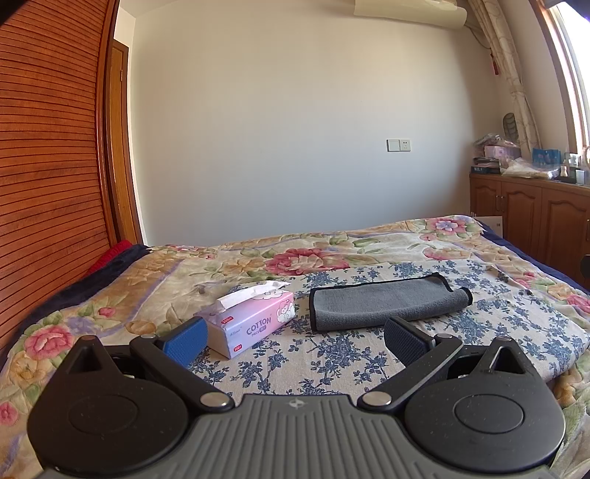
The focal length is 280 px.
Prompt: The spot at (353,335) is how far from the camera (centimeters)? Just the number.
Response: 41.9

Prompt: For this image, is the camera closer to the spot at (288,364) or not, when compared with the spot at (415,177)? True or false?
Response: True.

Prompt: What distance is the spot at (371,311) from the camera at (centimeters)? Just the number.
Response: 47.1

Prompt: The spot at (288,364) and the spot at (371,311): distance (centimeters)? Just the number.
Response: 18.7

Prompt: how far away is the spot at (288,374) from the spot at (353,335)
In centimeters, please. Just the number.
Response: 12.9

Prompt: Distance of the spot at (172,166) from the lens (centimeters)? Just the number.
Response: 176.4

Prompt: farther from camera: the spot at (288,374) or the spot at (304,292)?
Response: spot at (304,292)

